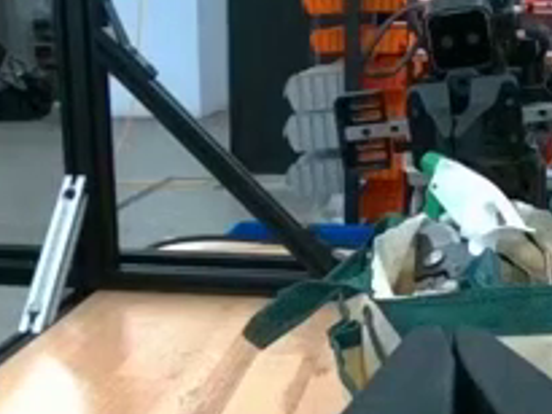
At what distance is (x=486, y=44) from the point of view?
0.587 m

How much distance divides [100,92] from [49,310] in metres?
0.193

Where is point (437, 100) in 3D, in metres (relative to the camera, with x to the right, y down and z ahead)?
(0.106, -0.070, 0.564)

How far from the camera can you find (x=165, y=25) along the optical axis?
4905 millimetres

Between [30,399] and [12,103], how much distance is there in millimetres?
423

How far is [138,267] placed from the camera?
2.704 feet

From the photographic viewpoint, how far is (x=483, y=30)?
58.3 cm

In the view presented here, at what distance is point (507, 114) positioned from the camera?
0.552 metres

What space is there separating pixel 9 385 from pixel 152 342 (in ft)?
0.372

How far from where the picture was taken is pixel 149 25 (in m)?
4.916

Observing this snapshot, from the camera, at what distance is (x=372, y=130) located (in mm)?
604

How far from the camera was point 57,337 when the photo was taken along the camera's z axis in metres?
0.712

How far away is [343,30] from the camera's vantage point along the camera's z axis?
2.545m

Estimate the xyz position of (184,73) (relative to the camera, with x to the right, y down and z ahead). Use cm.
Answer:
(-49.6, -74.0, 492.1)

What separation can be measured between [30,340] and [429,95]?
0.371 meters

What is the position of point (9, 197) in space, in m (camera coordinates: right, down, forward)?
(-1.080, -0.038, 3.679)
